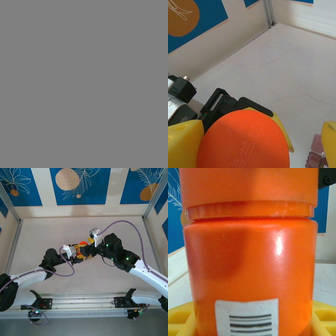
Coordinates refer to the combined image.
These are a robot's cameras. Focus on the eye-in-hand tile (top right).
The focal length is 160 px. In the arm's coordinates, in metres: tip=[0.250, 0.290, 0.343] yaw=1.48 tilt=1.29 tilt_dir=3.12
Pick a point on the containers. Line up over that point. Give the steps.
Containers: at (315, 152)
Where the gripper would land: (263, 128)
Gap right in the image ≈ 0.057 m
Gap up in the image ≈ 0.089 m (as if seen from straight overhead; perspective puts the point's pixel below the landing spot)
Image right, in the arm's axes = (cos(yaw), sin(yaw)) = (cos(1.48), sin(1.48)) = (0.091, 0.996)
Image up, in the arm's axes = (-sin(yaw), cos(yaw)) = (-0.996, 0.091)
Move = gap right · image right + gap up · image up = 0.057 · (0.091, 0.996) + 0.089 · (-0.996, 0.091) = (-0.083, 0.065) m
Goal = tip + move = (0.250, 0.290) + (-0.083, 0.065) = (0.167, 0.355) m
Distance to move = √((-0.083)² + 0.065²) = 0.105 m
Lined up before moving (within 0.02 m)? 0.105 ≥ 0.02, so no
